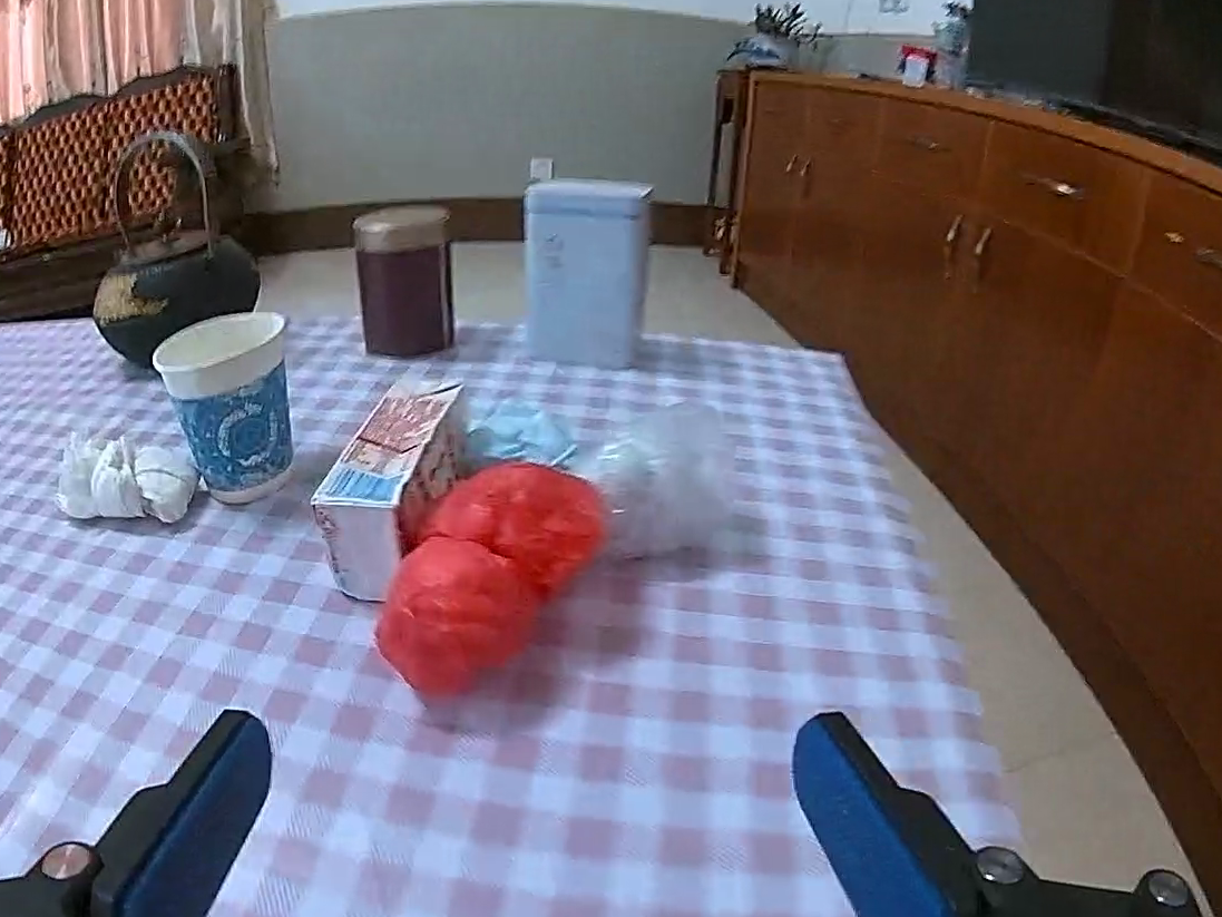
Which side of the image, left or right, is farther from the small carton @ (390, 472)? Answer: Right
To centre the small carton @ (390, 472) by trimming the frame, which side should I trim, left or right? Answer: Right
